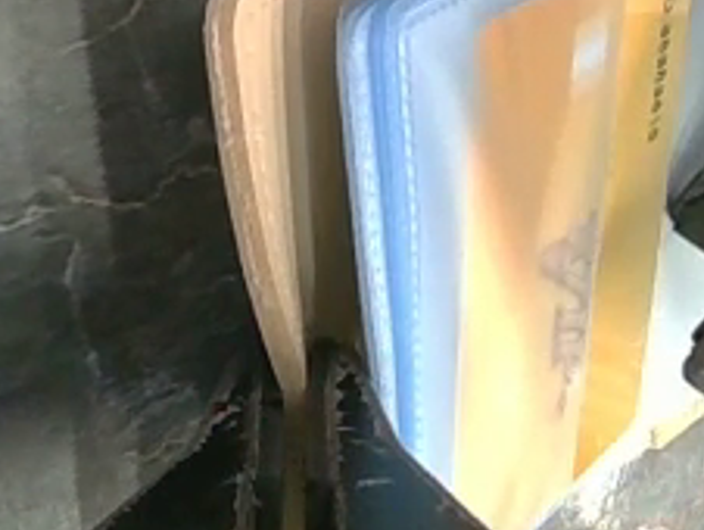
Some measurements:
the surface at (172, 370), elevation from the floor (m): 0.000
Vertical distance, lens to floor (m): 0.103
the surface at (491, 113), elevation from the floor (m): 0.016
